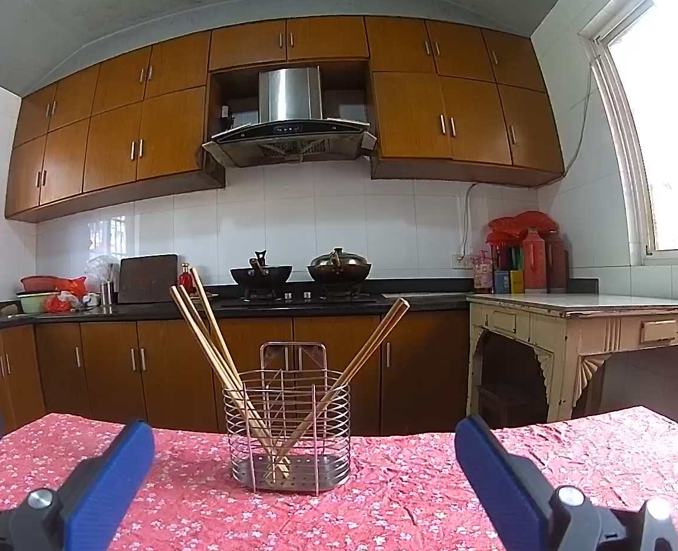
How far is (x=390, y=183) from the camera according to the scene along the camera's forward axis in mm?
2120

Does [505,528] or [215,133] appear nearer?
[505,528]

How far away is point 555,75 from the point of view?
5.452 feet

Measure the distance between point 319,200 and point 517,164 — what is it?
115.1cm

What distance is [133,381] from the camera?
1505 mm

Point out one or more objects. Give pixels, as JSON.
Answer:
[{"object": "wire holder", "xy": [286, 430]}]

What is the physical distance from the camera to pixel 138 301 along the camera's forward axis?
1985mm

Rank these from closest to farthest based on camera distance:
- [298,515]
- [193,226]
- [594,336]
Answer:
1. [298,515]
2. [594,336]
3. [193,226]

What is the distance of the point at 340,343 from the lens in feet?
5.01

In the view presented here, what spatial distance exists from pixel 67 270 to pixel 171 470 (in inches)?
95.15

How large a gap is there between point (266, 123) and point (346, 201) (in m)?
0.68

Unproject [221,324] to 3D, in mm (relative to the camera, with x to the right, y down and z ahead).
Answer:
(-507, 206, 1522)

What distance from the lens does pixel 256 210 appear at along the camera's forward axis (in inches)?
82.83

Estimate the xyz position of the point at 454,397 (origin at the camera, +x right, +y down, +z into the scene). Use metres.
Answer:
(0.535, 0.539, 1.534)

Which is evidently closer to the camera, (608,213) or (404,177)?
(608,213)

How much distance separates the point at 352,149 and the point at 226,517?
1.91 meters

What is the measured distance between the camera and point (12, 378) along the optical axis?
1270 mm

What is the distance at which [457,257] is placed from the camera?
2114 mm
